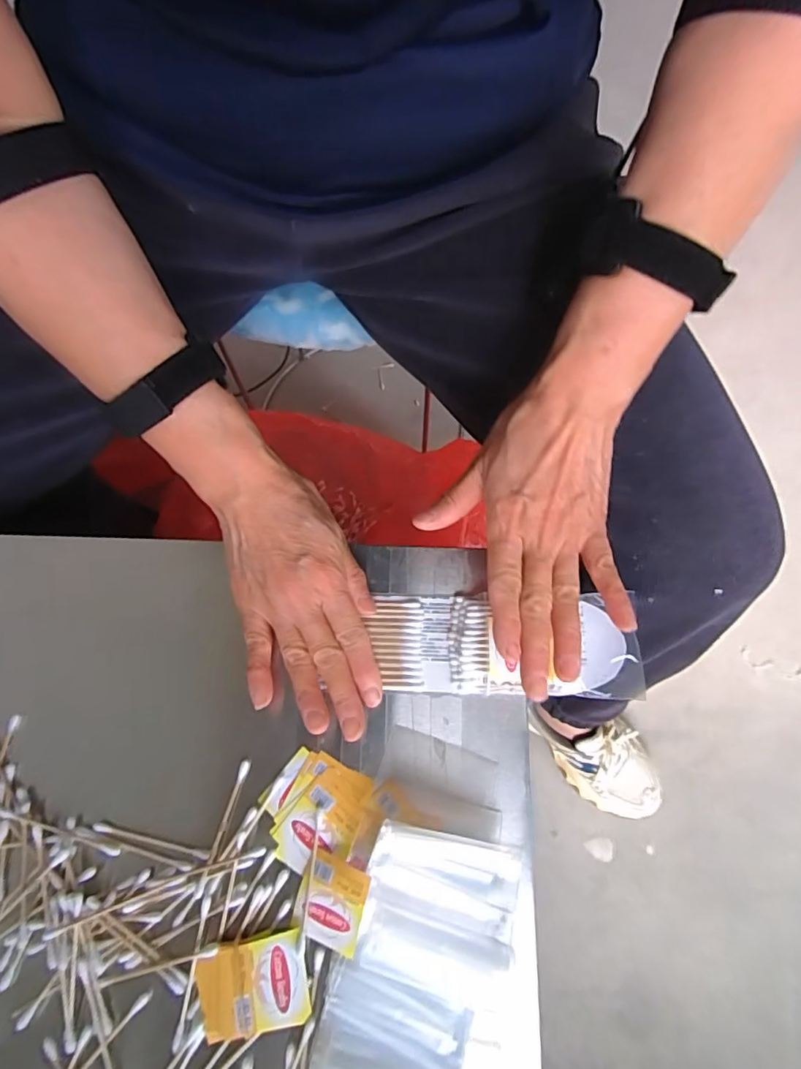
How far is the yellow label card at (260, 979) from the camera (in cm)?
28.0
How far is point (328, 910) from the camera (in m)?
0.288
